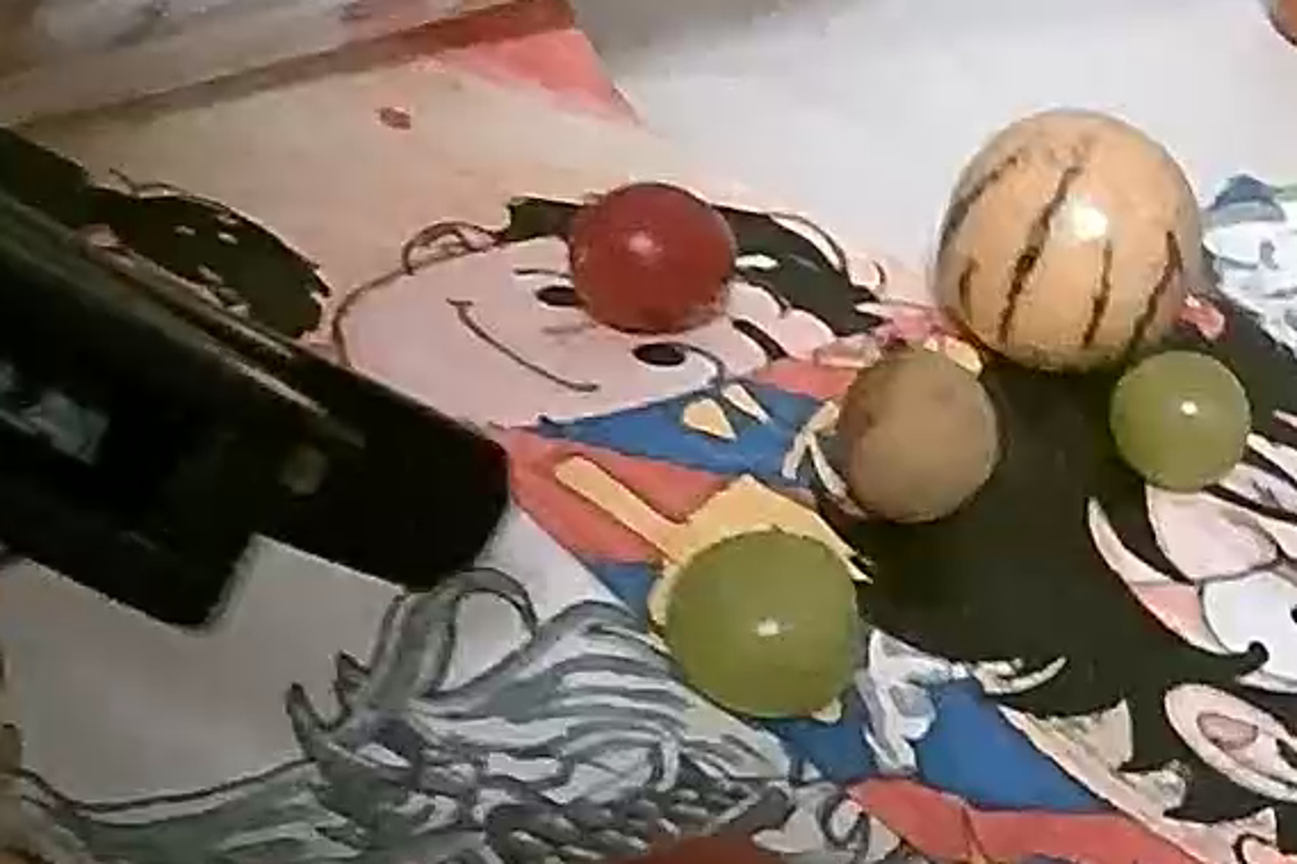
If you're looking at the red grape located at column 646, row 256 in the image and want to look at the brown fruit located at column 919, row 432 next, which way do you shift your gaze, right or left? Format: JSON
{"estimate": "right"}
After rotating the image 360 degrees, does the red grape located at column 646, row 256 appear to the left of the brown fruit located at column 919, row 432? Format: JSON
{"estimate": "yes"}
